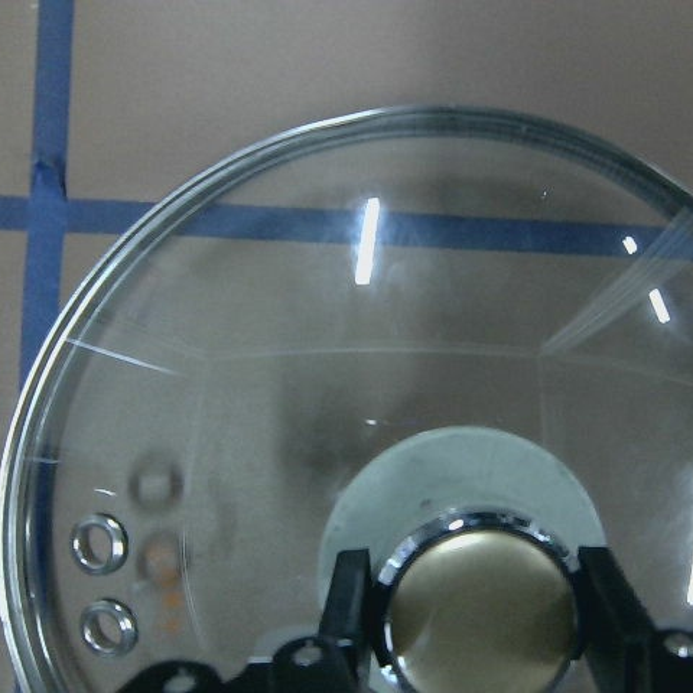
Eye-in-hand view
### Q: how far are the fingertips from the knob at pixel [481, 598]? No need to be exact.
25 mm

